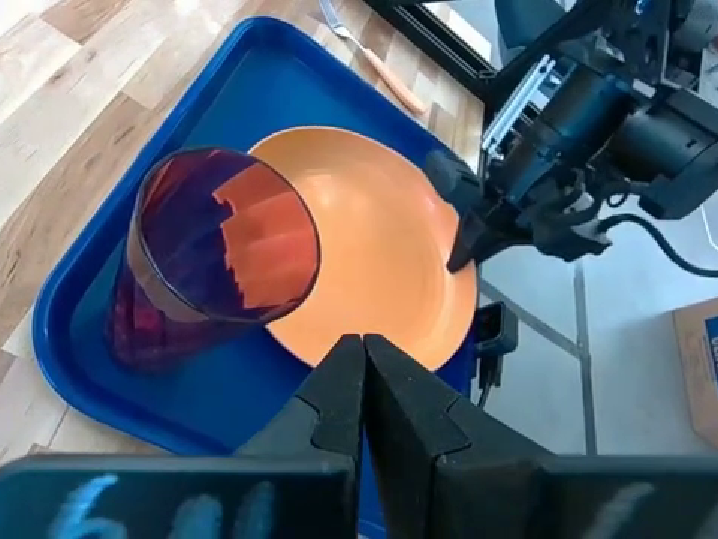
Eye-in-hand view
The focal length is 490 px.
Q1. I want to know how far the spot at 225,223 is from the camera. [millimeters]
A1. Roughly 264 mm

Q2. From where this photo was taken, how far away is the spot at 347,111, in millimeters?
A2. Roughly 574 mm

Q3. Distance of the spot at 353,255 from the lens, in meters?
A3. Roughly 0.479 m

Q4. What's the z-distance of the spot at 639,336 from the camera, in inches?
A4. Roughly 116.6 in

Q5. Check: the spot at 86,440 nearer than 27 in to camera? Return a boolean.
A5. True

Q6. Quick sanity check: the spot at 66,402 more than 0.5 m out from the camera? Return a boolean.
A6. False

